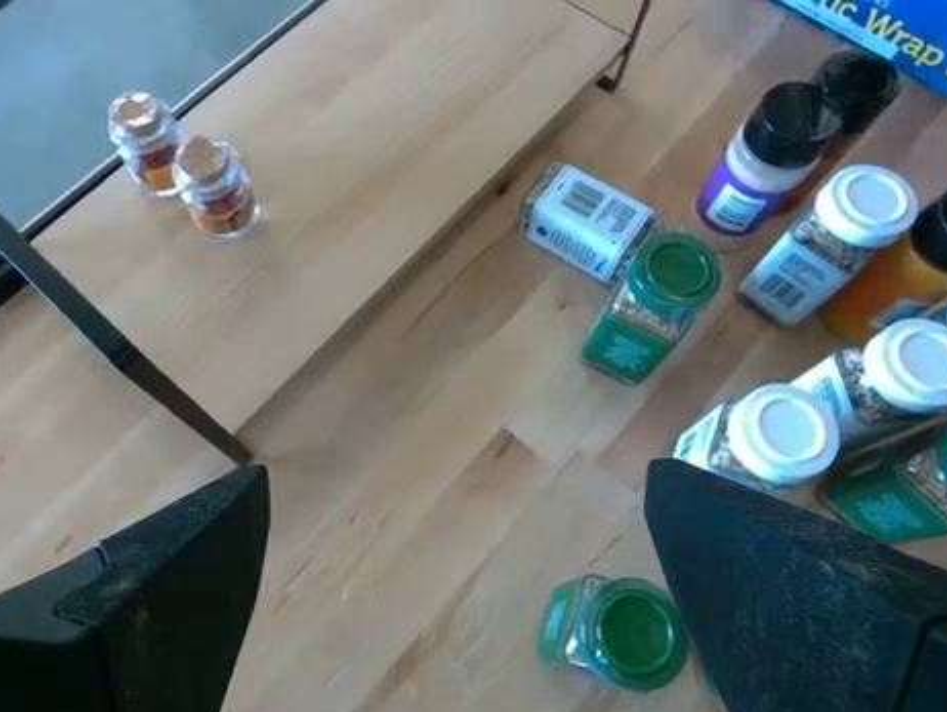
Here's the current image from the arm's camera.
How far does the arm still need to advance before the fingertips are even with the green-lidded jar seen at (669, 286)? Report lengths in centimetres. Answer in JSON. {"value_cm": 23.4}
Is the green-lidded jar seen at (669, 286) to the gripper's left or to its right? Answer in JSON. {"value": "right"}
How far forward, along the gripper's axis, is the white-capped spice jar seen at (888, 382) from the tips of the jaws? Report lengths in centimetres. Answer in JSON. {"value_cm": 19.7}
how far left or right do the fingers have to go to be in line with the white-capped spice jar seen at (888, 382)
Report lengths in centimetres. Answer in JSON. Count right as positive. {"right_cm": 22.6}
